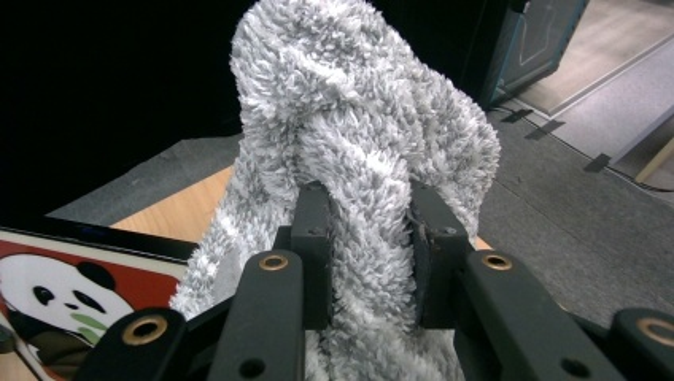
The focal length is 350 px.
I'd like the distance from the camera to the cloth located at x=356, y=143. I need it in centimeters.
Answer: Roughly 9.1 centimeters from the viewpoint.
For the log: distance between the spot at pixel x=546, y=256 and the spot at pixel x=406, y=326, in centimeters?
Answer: It comes to 126.9 centimeters.
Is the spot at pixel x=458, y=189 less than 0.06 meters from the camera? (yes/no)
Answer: no
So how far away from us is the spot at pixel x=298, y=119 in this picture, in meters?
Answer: It's 0.093 meters away.
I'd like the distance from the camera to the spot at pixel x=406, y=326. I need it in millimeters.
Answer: Roughly 89 millimeters from the viewpoint.
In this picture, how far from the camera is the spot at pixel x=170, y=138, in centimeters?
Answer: About 134.1 centimeters.
